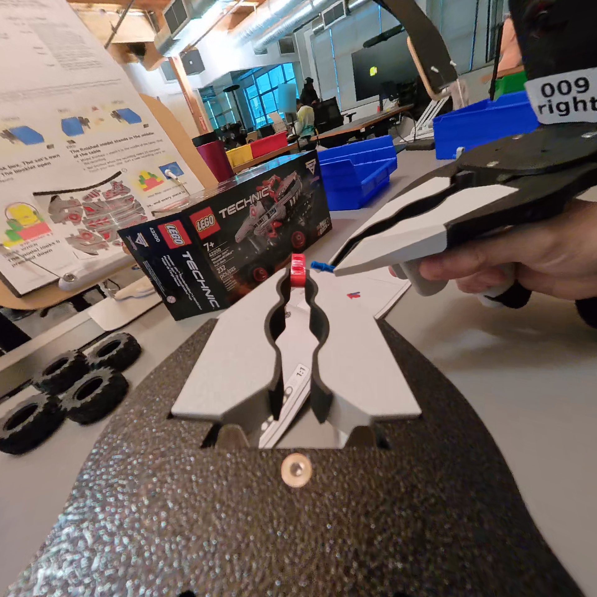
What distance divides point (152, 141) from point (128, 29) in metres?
6.79

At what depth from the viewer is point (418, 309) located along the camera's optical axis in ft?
0.84

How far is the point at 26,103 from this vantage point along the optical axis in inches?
13.06

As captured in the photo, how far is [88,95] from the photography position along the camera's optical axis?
1.208 feet

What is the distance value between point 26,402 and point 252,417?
0.35 metres

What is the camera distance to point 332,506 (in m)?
0.04

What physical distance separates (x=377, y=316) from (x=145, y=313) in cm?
37.2

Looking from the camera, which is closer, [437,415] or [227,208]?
[437,415]

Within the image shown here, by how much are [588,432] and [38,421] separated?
17.11 inches

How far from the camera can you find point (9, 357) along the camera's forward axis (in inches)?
16.59

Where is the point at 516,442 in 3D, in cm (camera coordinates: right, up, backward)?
(12.9, -8.5, -14.8)

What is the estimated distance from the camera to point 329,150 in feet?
2.29

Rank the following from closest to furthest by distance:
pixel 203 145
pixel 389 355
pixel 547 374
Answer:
pixel 389 355
pixel 547 374
pixel 203 145

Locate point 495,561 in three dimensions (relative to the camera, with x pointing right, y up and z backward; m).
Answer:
(0.031, -0.042, -0.040)

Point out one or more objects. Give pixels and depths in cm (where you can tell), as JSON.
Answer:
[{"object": "black set box", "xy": [232, 232], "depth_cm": 33.2}, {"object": "red L-shaped beam", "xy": [297, 270], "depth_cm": 13.9}, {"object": "instruction board", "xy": [64, 135], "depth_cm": 34.5}, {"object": "open instruction booklet", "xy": [365, 290], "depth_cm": 30.2}, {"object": "blue pin", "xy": [320, 266]}, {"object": "grey table", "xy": [484, 371], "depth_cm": 18.6}]

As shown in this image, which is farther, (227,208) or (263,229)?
(263,229)

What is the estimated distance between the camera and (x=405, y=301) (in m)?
0.27

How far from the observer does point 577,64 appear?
4.94 inches
